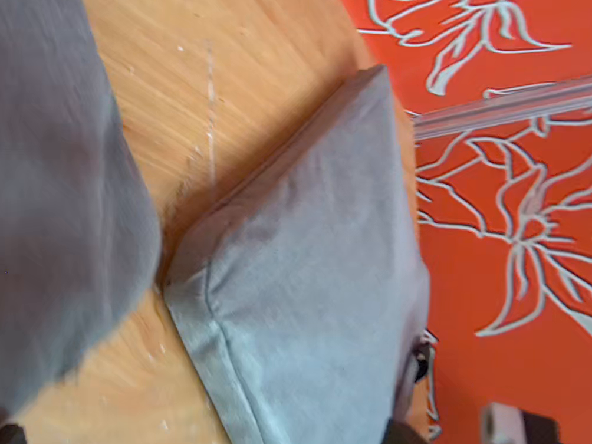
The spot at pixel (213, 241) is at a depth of 19.1 centimetres.
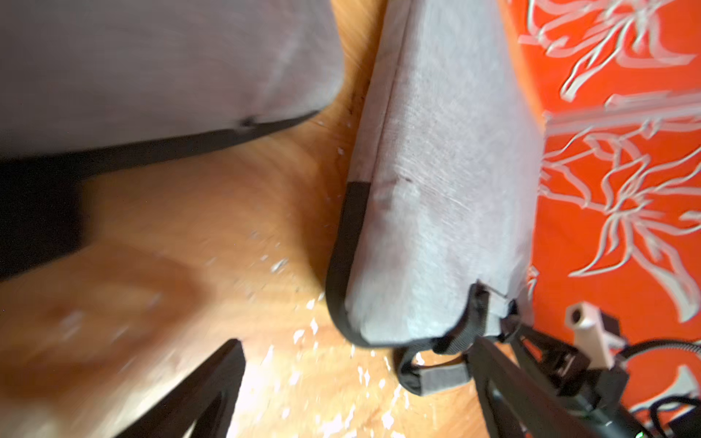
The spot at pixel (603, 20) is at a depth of 39.9 centimetres.
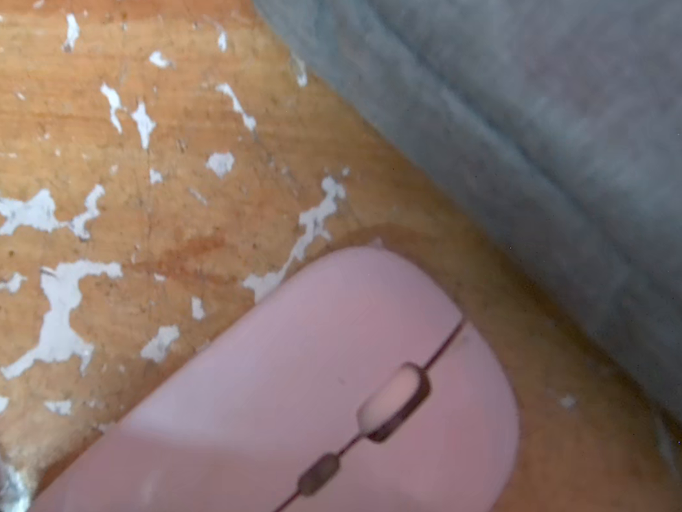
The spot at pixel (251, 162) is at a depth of 10.7 centimetres.
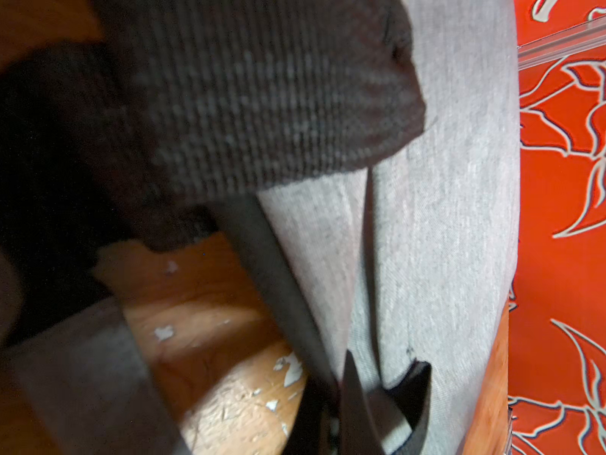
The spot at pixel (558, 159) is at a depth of 45.9 centimetres.
